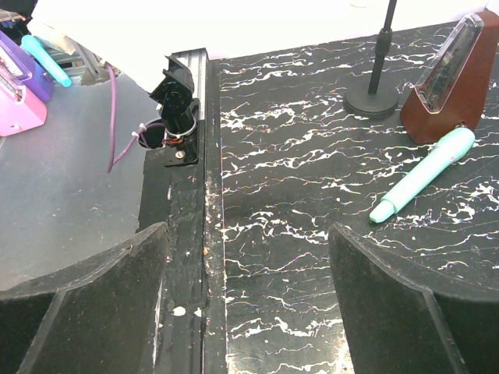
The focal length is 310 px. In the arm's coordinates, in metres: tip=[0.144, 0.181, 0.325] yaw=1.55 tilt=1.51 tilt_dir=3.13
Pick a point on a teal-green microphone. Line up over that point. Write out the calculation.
Teal-green microphone: pixel (425, 175)
Spot straight below the gripper: (277, 348)
Offset right in the image ≈ 0.247 m
Offset up in the image ≈ 0.234 m
Image right, in the arm's axes = (cos(yaw), sin(yaw)) = (cos(1.55), sin(1.55)) = (0.021, 1.000)
Image up, in the arm's axes = (-sin(yaw), cos(yaw)) = (-1.000, 0.021)
Move = offset right × image right + offset up × image up = 0.247 × (0.021, 1.000) + 0.234 × (-1.000, 0.021) = (-0.229, 0.252) m
New position = tip + move = (0.144, 0.181) + (-0.229, 0.252) = (-0.085, 0.433) m
Distance to move = √((-0.229)² + 0.252²) = 0.341 m
Lined up already (within 0.02 m)? 0.341 ≥ 0.02, so no
